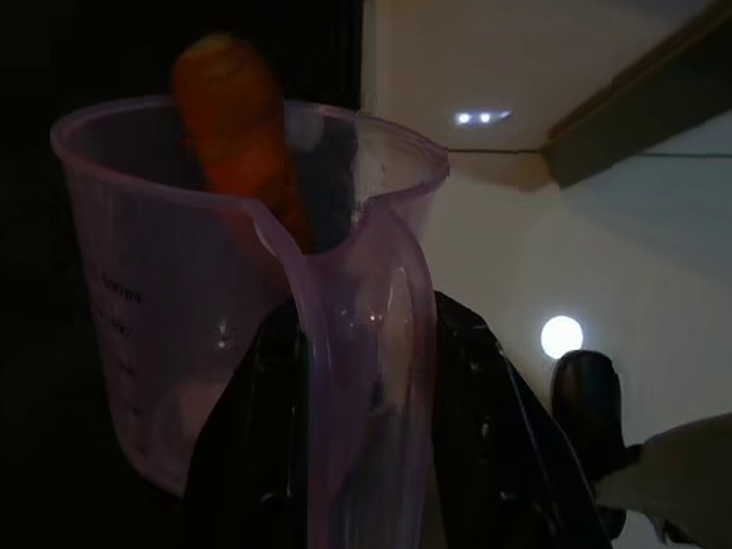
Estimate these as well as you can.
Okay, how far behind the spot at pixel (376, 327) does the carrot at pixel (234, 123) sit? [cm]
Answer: 2.7 cm
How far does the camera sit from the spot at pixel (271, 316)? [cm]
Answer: 9.4 cm
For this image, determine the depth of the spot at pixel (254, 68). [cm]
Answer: 12.8 cm
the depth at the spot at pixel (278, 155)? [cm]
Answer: 13.3 cm
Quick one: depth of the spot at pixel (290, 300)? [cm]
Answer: 9.8 cm
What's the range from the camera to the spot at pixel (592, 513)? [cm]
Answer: 6.8 cm
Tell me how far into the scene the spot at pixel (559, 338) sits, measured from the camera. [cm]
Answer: 74.3 cm
